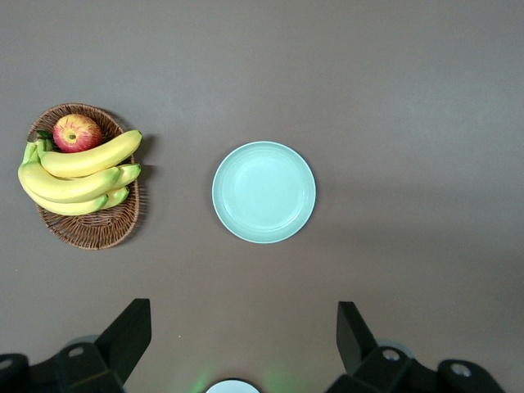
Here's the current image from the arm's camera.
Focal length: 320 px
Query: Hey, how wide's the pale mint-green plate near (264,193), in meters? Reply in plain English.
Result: The span of the pale mint-green plate near (264,193) from edge to edge is 0.200 meters.
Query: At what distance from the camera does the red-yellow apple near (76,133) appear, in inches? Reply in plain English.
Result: Looking through the camera, the red-yellow apple near (76,133) is about 21.4 inches away.
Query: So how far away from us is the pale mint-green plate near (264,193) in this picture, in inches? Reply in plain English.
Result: Along the camera's viewing axis, the pale mint-green plate near (264,193) is 24.8 inches out.
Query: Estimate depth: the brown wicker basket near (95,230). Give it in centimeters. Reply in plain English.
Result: The brown wicker basket near (95,230) lies at roughly 63.9 centimeters from the camera.
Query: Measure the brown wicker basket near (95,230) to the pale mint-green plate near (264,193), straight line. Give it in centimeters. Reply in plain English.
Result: The distance of the brown wicker basket near (95,230) from the pale mint-green plate near (264,193) is about 35.0 centimeters.
